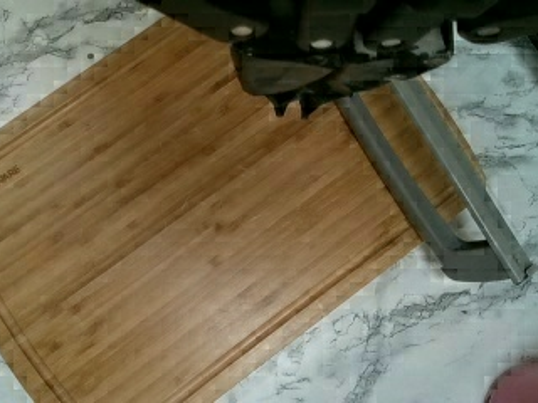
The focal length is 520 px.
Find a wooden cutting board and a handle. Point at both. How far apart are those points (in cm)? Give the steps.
Wooden cutting board: pixel (158, 234), depth ≈ 43.8 cm
Handle: pixel (407, 195), depth ≈ 41.9 cm
Difference across the image ≈ 20.5 cm
Depth difference = 43.8 - 41.9 = 1.9 cm
Straight-line distance = √(difference across the image² + depth difference²) = √(20.5² + 1.9²) = 20.6 cm
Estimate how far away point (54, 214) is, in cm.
44.4
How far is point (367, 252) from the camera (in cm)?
42.9
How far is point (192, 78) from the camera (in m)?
0.463
